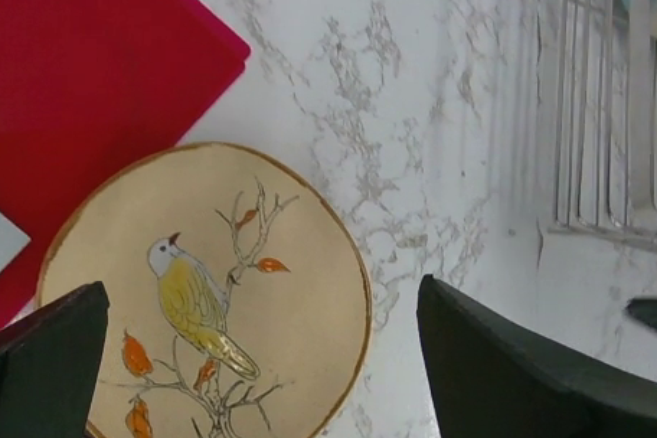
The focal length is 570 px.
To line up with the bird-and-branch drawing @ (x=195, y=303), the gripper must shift left.
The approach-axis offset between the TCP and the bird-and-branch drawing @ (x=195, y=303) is 104 millimeters.
